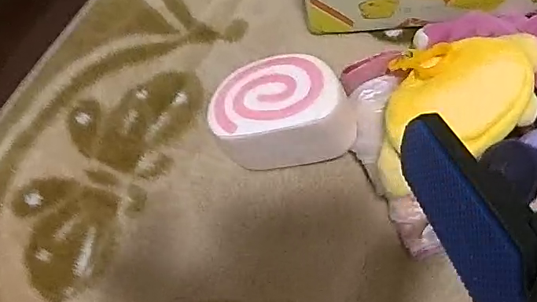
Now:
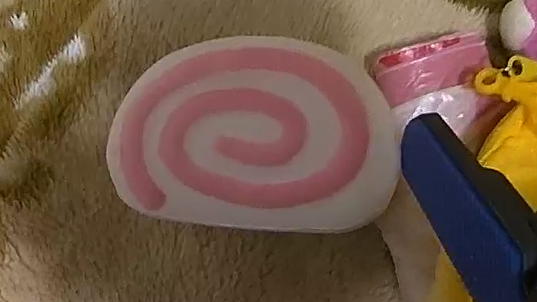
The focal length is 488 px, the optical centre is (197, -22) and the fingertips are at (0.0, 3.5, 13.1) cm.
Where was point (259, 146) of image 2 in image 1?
[277, 93]
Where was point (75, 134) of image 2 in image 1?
[184, 139]
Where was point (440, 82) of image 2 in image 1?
[376, 73]
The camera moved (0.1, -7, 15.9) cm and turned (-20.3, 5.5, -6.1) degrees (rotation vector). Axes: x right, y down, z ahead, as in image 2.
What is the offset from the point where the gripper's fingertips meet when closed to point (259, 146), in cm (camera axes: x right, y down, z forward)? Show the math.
In image 1: (277, 93)
Lens distortion: small
With the camera's turn undone = (277, 93) rotated by (20.3, -5.5, 6.1) degrees = (225, -77)
Parallax in y = -77 - 146 = -223 px
Pixels from centre = -77 - (-22) = -55 px
Depth = (focal length × move down - pixels from centre × move ahead) / parallax = (488 × (-7) - (-55) × 15.9) / (-223) = (-3416 - (-874.5)) / (-223) = -2541.5 / (-223) = 11.4 cm
Right of the camera ≈ 1.5 cm
Down from the camera ≈ 4.1 cm
Offset = (right, down, depth) - fingertips = (1.5, 4.1, 11.4) - (0.0, 3.5, 13.1) = (1.5, 0.6, -1.7) cm
If I closed now, would that point be between the fingertips? yes
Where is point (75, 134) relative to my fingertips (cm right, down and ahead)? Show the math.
In image 1: (184, 139)
Lens distortion: significant, but it mostly cancels in the depth
With the camera's turn undone = (184, 139) rotated by (20.3, -5.5, 6.1) degrees = (131, -43)
Parallax in y = -43 - 134 = -177 px
Pixels from centre = -43 - (-22) = -21 px
Depth = (focal length × move down - pixels from centre × move ahead) / parallax = (488 × (-7) - (-21) × 15.9) / (-177) = (-3416 - (-333.9)) / (-177) = -3082.1 / (-177) = 17.4 cm
Right of the camera ≈ -4.7 cm
Down from the camera ≈ 5.9 cm
Offset = (right, down, depth) - fingertips = (-4.7, 5.9, 17.4) - (0.0, 3.5, 13.1) = (-4.7, 2.4, 4.3) cm
If I closed now, would that point be between the fingertips? no
